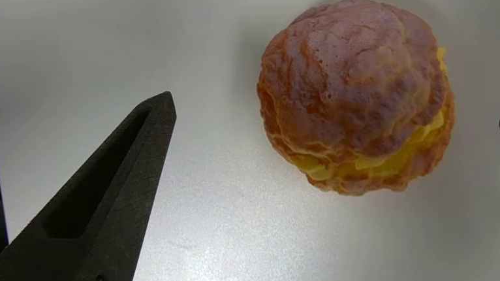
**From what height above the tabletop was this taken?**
7.6 inches

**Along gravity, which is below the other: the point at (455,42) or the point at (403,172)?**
the point at (455,42)

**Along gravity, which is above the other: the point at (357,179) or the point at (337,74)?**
the point at (337,74)

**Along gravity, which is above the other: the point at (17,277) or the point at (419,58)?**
the point at (17,277)

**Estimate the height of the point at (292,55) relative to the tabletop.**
2.0 inches

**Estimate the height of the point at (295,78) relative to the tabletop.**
2.1 inches

